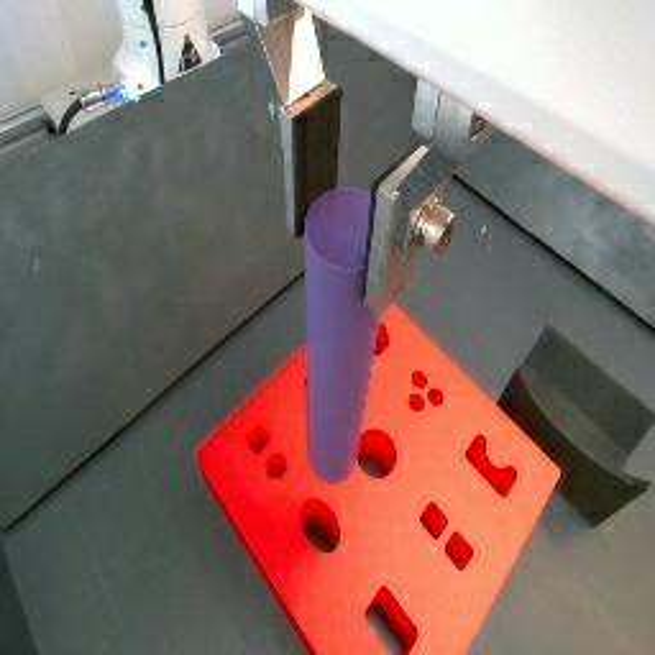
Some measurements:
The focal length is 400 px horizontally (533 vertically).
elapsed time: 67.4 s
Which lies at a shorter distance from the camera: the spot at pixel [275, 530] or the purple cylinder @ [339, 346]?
the purple cylinder @ [339, 346]

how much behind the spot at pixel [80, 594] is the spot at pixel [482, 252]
20.4 centimeters

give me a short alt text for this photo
gripper holding a purple cylinder over a red board with holes

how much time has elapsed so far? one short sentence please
67.4 s have elapsed so far.

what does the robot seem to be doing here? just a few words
inserting a peg into a hole

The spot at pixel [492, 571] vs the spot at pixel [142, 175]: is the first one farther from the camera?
no

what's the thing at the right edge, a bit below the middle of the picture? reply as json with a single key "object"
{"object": "dark block with a curved cutout"}

